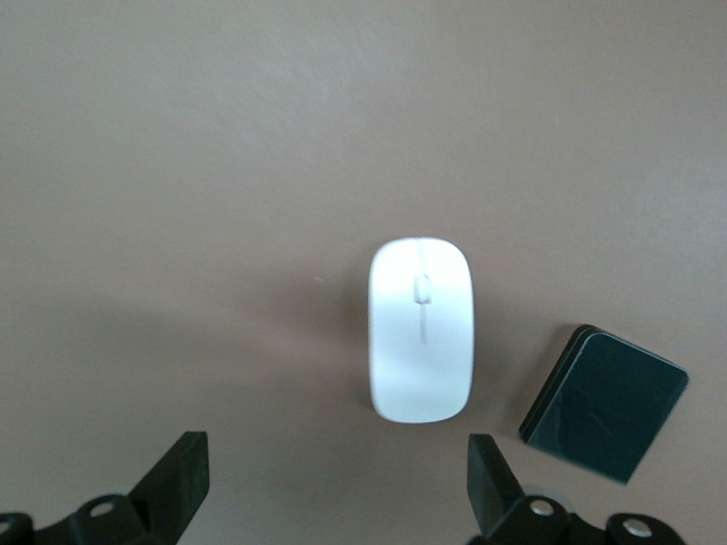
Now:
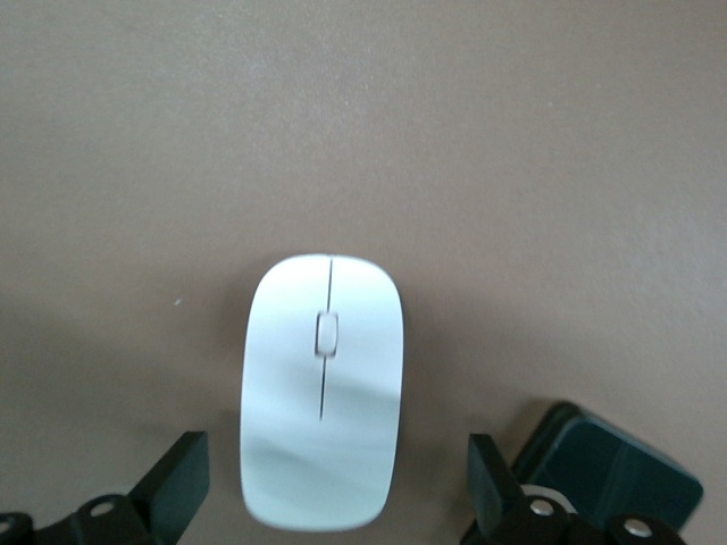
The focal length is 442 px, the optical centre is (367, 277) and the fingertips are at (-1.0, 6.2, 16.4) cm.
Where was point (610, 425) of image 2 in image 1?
[619, 338]
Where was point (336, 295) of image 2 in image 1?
[425, 263]
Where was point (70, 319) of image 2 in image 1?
[249, 295]
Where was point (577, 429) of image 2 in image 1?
[594, 339]
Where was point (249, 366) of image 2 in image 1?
[373, 314]
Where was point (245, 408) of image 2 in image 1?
[374, 341]
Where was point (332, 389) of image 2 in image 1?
[428, 324]
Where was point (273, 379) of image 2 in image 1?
[390, 322]
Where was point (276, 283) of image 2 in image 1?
[385, 258]
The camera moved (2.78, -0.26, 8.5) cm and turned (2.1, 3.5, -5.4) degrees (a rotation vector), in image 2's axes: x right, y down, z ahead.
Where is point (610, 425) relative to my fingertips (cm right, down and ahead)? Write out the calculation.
In image 1: (619, 338)
Lens distortion: small
Corrected for the turn = (619, 338) rotated by (-2.1, -3.5, 5.4) degrees = (579, 374)
Parallax in y = 374 - 425 = -51 px
Pixels from centre = 374 - 277 = 97 px
Depth = (focal length * move down - pixels from centre * move ahead) / parallax = (442 * (-0.26) - 97 * 8.5) / (-51) = (-114.92 - 824.5) / (-51) = -939.42 / (-51) = 18.4 cm
Right of the camera ≈ 10.3 cm
Down from the camera ≈ 6.2 cm
From the fingertips = (right, down, depth) - fingertips = (10.3, 6.2, 18.4) - (-1.0, 6.2, 16.4) = (11.3, 0.0, 2.0) cm
Between the fingers? no
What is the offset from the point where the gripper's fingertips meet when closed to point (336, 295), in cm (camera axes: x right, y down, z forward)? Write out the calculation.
In image 1: (425, 263)
Lens distortion: small
Corrected for the turn = (425, 263) rotated by (-2.1, -3.5, 5.4) degrees = (398, 283)
Parallax in x = 398 - 336 = 62 px
Pixels from centre = 398 - 367 = 31 px
Depth = (focal length * move right - pixels from centre * move ahead) / parallax = (442 * 2.78 - 31 * 8.5) / 62 = (1228.76 - 263.5) / 62 = 965.26 / 62 = 15.6 cm
Right of the camera = (x - centre x) * depth / focal length = (336 - 367) * 15.6 / 442 = -1.1 cm
Down from the camera = (y - centre y) * depth / focal length = (295 - 277) * 15.6 / 442 = 0.6 cm
From the fingertips = (right, down, depth) - fingertips = (-1.1, 0.6, 15.6) - (-1.0, 6.2, 16.4) = (-0.1, -5.6, -0.8) cm
Between the fingers? no
